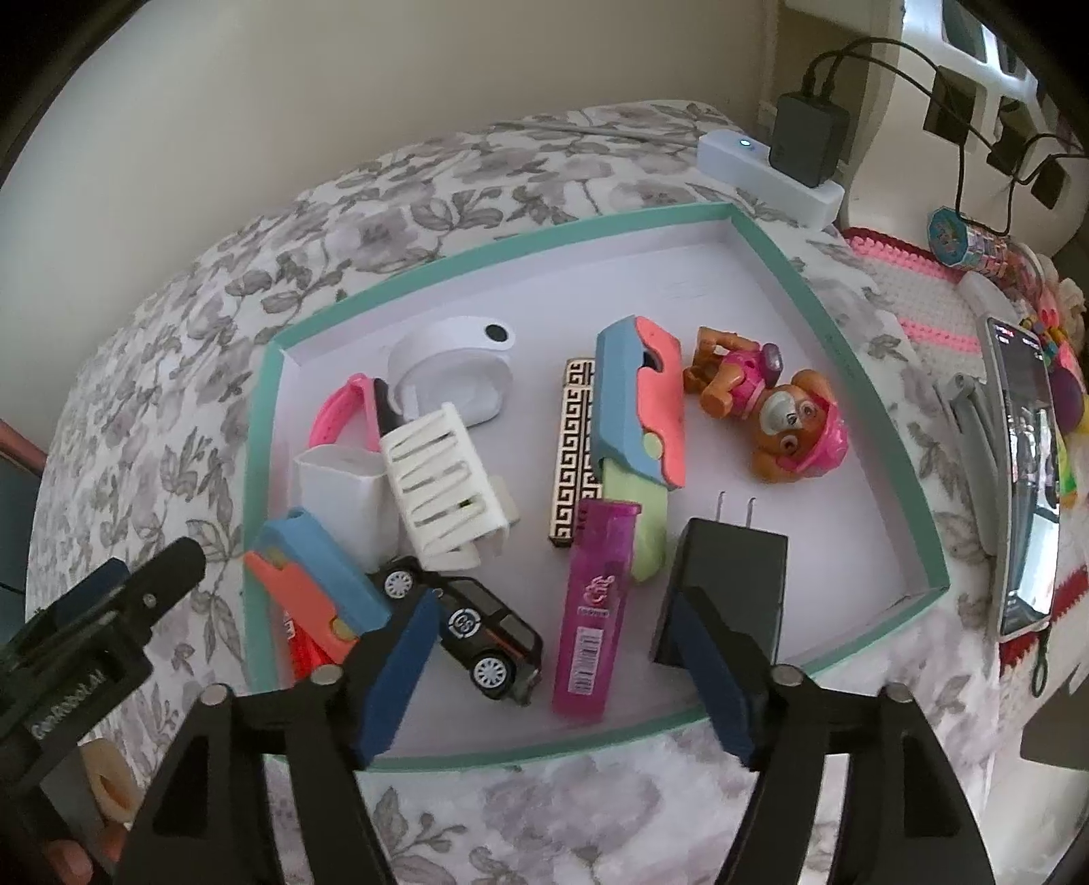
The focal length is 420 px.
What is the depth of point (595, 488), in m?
0.155
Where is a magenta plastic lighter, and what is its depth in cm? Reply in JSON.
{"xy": [595, 582], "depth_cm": 12.9}
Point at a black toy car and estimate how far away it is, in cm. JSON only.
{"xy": [485, 637], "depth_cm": 12.9}
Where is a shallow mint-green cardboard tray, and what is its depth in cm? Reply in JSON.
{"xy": [852, 376], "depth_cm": 15.1}
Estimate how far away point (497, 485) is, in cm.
17.5
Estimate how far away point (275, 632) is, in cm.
15.6
